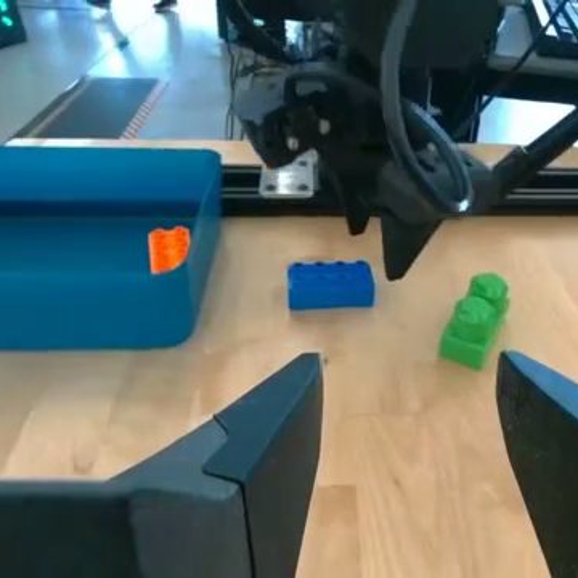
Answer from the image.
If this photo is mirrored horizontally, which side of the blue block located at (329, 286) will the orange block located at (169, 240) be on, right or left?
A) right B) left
A

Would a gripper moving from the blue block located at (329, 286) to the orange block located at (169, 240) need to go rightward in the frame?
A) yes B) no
B

